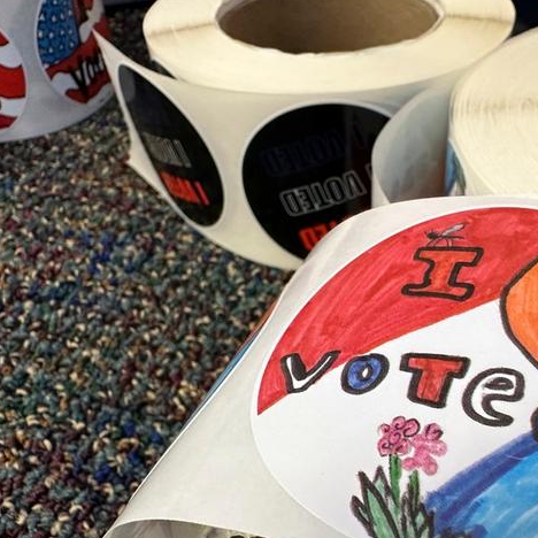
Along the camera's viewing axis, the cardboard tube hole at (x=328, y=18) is 39.7 cm out.
